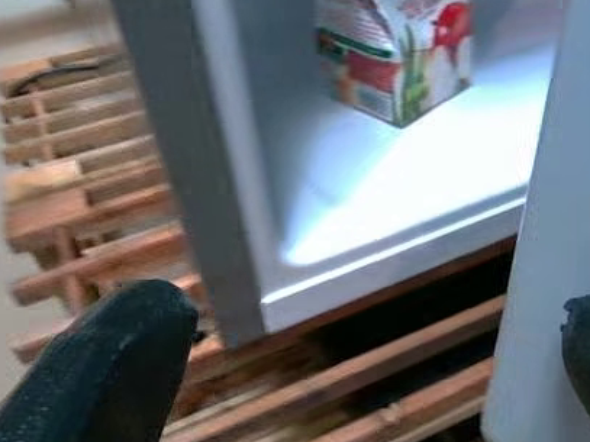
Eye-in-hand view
Can you tell how much farther the camera is from point (x=55, y=63) than from point (x=132, y=265)? I need it in m.
0.244 m
Which one is more distant from the lens: point (x=134, y=305) or the carton?
the carton
Which lies at a shorter distance from the camera: point (x=248, y=149) or point (x=389, y=226)?
point (x=248, y=149)
